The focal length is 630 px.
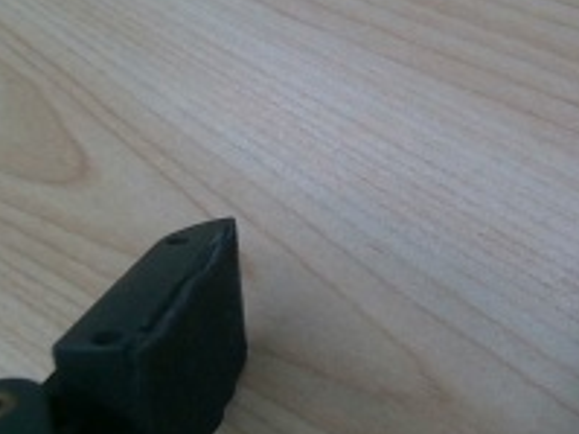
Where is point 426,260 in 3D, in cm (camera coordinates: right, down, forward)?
(2.5, 0.8, 11.2)

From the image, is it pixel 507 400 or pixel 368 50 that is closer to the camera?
pixel 507 400

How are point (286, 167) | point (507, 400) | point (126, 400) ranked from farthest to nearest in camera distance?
point (286, 167) > point (507, 400) > point (126, 400)

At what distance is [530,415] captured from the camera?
3.82 inches

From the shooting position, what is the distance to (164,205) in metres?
0.126

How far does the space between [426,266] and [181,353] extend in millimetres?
52

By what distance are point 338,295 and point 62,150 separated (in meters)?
0.065

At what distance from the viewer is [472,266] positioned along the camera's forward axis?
0.110 meters

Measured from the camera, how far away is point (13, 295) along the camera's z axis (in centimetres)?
12.5

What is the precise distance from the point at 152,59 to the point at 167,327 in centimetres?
8.8

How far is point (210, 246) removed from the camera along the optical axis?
86mm

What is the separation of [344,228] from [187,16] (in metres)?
0.067

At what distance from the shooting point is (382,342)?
0.107 meters

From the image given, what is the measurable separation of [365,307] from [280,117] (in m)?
0.045

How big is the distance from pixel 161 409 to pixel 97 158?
7.6cm

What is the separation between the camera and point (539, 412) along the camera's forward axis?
0.319ft

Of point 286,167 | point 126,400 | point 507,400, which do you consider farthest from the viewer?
point 286,167

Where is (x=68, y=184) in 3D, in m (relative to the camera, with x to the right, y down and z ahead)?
(-0.042, -0.006, 0.133)

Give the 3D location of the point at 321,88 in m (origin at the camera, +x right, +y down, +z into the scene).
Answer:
(0.007, -0.027, 0.134)

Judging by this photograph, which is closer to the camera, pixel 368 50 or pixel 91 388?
pixel 91 388

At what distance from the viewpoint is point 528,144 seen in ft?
0.393

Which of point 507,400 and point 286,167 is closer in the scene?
point 507,400

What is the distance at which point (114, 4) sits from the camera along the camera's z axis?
0.508ft
